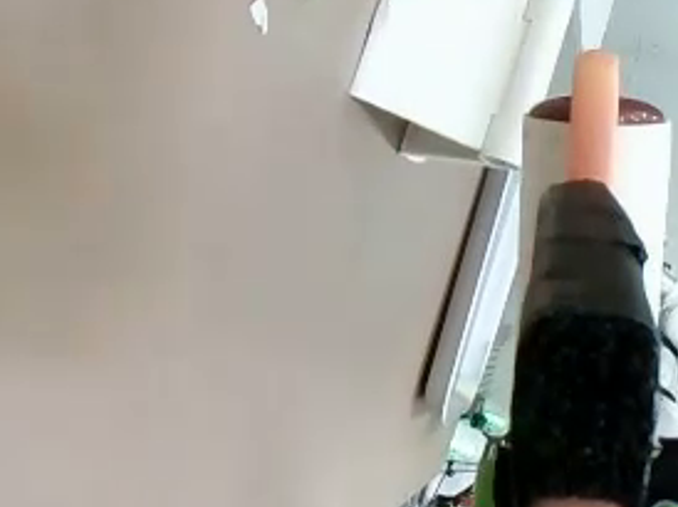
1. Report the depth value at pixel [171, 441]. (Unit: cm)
38.3 cm.
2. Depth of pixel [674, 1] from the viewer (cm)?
338.4 cm.
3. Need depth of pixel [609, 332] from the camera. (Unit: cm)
10.8 cm.
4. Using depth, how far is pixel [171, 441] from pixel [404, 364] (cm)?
43.8 cm.
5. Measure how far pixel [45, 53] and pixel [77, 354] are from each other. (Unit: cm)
10.5 cm.
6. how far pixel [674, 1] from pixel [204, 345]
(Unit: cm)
348.1 cm.
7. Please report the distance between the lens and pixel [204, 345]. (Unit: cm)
38.8 cm.
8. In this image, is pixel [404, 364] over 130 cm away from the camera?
No.
